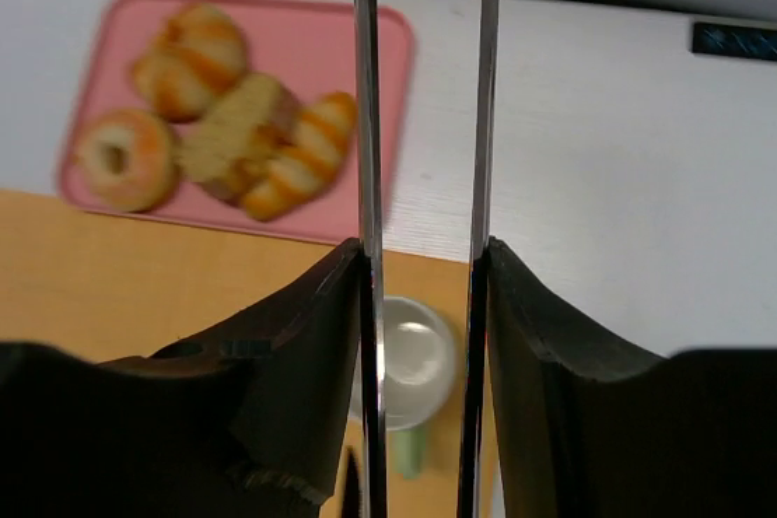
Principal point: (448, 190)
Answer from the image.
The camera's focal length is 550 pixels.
> xyz of the green mug relative to the camera, in cm, axes x right, y down, z forward.
(-1.7, 10.5, 35.8)
> position of the donut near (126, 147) wrt camera, x right, y down, z forward, units cm?
(-27.7, -3.7, 46.8)
> What are the coordinates, in cm, of the bread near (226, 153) in a camera-centered frame with axes x right, y down, z forward?
(-17.9, -3.0, 44.0)
